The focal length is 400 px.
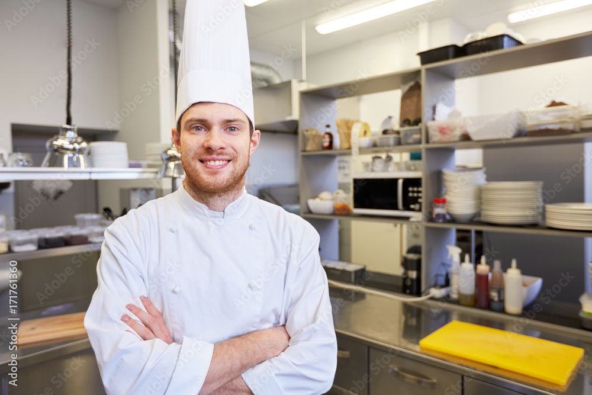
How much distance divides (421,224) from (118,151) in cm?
160

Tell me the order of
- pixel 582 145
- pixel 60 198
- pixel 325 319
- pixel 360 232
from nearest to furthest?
pixel 325 319 < pixel 582 145 < pixel 60 198 < pixel 360 232

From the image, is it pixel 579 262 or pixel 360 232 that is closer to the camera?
pixel 579 262

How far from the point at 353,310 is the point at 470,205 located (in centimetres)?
82

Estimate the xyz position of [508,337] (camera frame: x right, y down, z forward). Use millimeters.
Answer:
(906, 594, 1706)

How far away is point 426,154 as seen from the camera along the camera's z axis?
216cm

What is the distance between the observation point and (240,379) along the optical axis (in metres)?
1.12

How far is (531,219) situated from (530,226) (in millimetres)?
35

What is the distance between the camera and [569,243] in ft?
10.3

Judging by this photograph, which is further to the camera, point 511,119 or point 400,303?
point 400,303

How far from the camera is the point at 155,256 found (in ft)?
3.98

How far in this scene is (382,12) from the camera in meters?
3.59

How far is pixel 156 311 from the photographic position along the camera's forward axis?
115 centimetres

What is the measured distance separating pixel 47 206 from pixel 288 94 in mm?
2483

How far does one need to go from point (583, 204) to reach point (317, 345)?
4.57 feet

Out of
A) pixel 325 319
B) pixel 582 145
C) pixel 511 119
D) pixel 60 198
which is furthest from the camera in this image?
pixel 60 198

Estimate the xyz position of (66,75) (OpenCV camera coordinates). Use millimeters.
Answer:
(-2019, -1071, 3520)

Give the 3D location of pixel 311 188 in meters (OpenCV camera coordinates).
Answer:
(0.11, -0.06, 2.85)

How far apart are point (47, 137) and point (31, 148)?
17cm

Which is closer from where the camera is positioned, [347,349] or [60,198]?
[347,349]

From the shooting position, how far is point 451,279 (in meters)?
2.17

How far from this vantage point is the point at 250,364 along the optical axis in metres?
1.13

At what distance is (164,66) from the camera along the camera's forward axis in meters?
3.40
